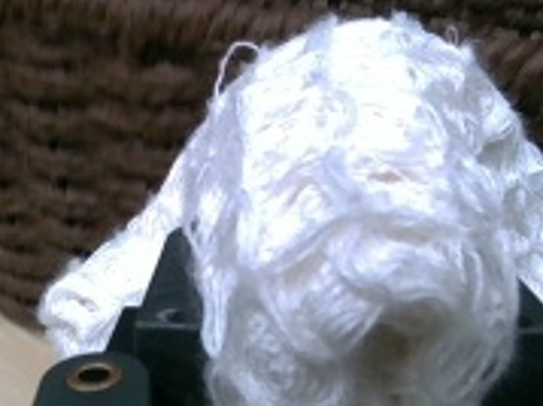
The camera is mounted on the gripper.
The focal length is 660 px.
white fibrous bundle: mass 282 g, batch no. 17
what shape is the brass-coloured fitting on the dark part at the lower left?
It's a round ring with a hole in the middle.
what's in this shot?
A bunched-up white fibrous cloth or yarn-like bundle sits over dark gripper parts, with a brown woven surface behind it.
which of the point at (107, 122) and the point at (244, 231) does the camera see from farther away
point at (107, 122)
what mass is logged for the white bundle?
282 g
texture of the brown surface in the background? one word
Woven
